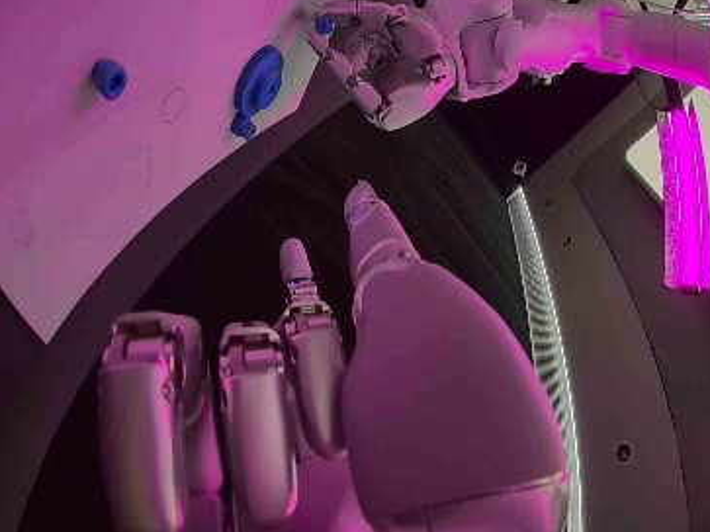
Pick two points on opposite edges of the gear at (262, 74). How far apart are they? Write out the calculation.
Physical span ≈ 5.6 cm
Edge pixels: (244, 112), (275, 51)
Span in pixels = √((275 - 244)² + (112 - 51)²) = 68 px
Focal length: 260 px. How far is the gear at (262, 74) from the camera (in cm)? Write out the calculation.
Distance from the camera = focal length · physical span / span in pixels = 260 · 5.6 / 68 = 21.4 cm
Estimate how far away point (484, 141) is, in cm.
236.4
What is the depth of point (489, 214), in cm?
207.2
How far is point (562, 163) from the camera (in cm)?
230.0
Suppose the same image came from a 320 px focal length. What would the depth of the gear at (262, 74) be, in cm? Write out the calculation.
Distance from the camera = focal length · physical span / span in pixels = 320 · 5.6 / 68 = 26.4 cm
